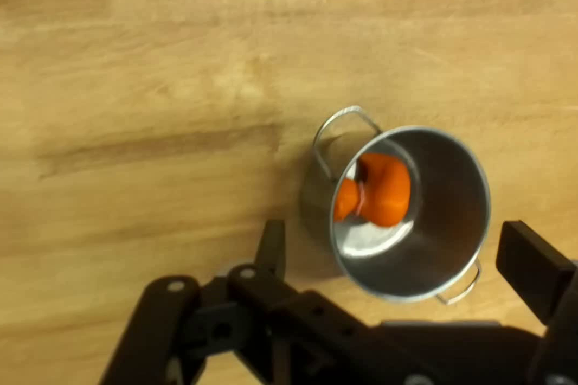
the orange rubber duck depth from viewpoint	24.8 cm
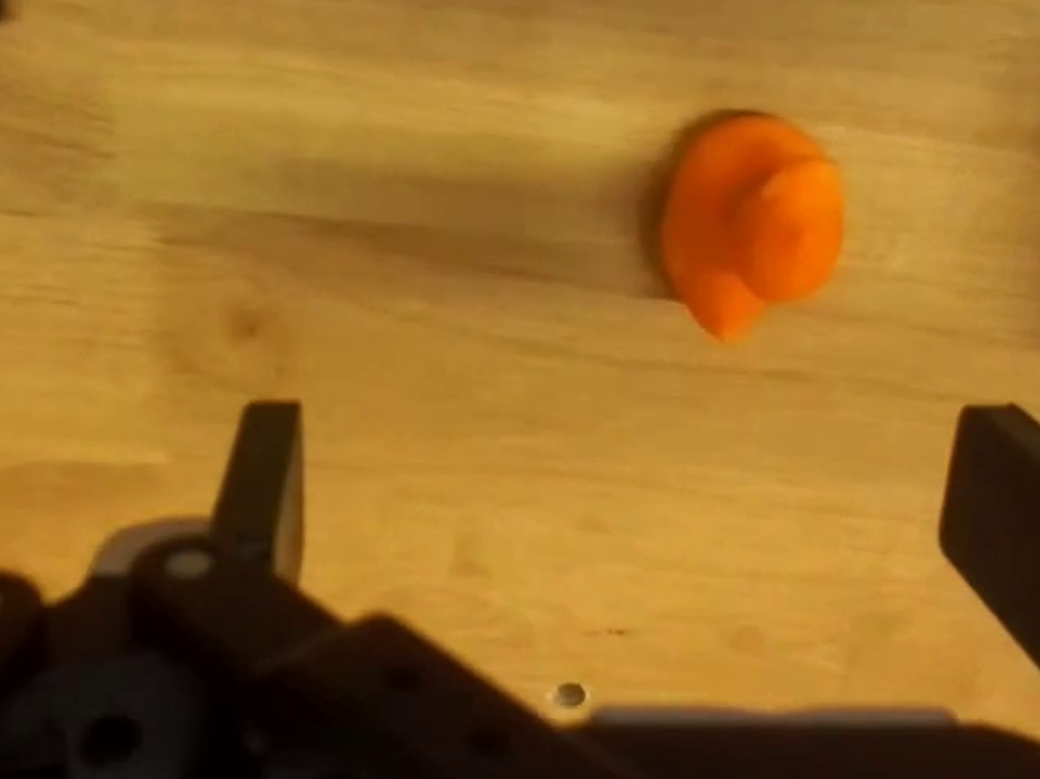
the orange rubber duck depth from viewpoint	25.9 cm
